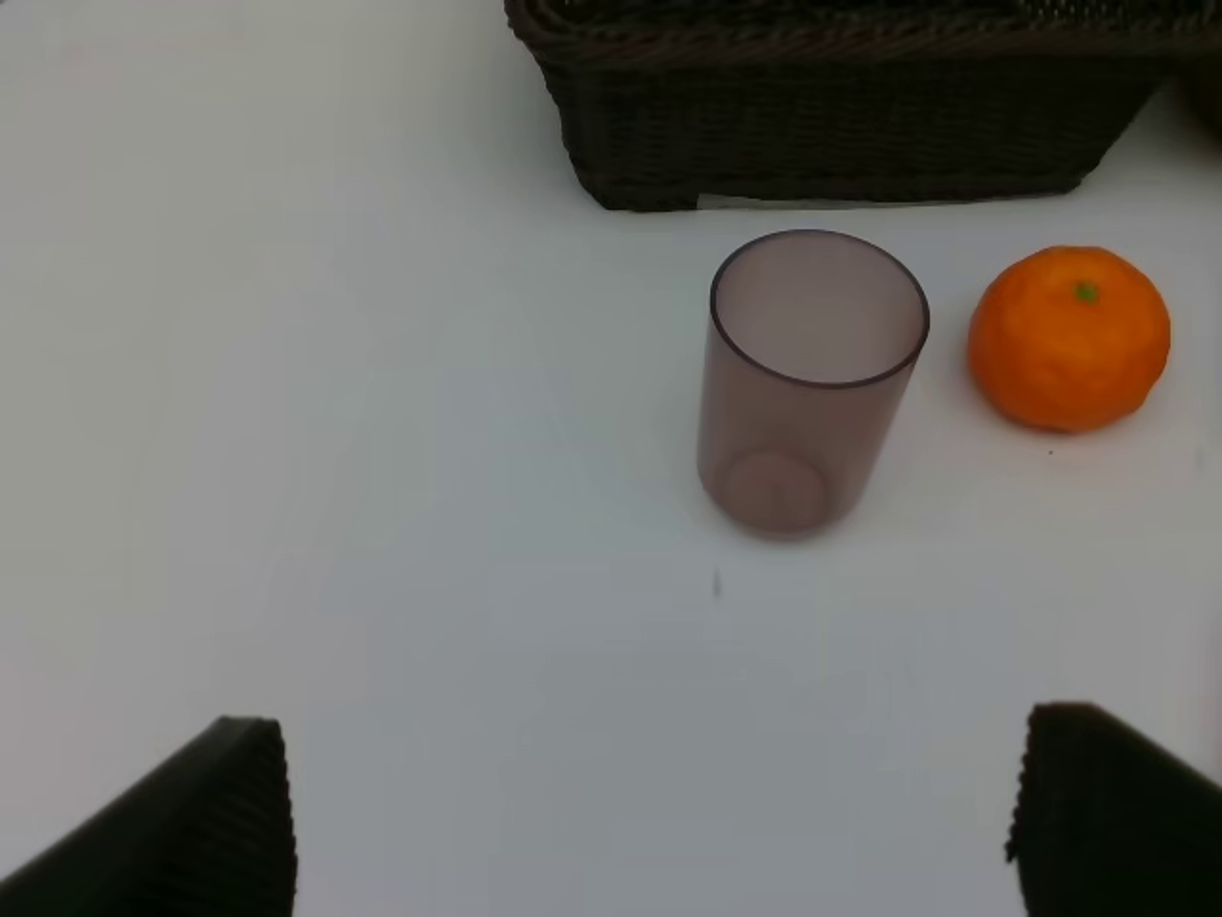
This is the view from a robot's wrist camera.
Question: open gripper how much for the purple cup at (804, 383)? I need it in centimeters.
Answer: About 6.5 cm.

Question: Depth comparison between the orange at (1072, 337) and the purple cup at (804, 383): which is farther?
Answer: The orange.

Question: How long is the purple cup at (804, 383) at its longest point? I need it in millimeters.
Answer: About 111 mm.

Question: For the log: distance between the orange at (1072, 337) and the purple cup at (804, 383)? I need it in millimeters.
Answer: About 138 mm.

